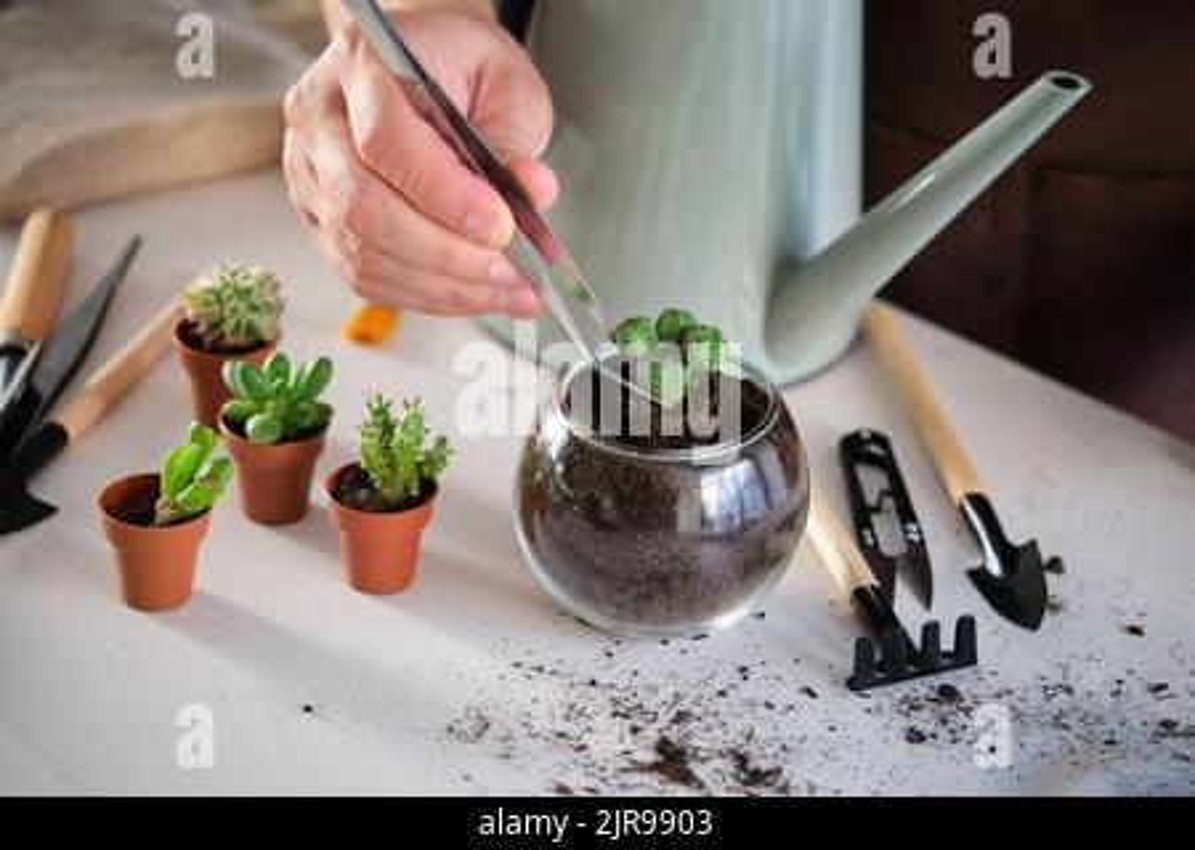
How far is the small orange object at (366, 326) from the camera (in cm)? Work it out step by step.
Opposite edges: (343, 325), (395, 325)
Real size: about 2.8 cm
Apparent size = 395 - 343 = 52 px
Focal length: about 1520 px
Distance from the camera = focal length * real size / apparent size = 1520 * 2.8 / 52 = 81.8 cm
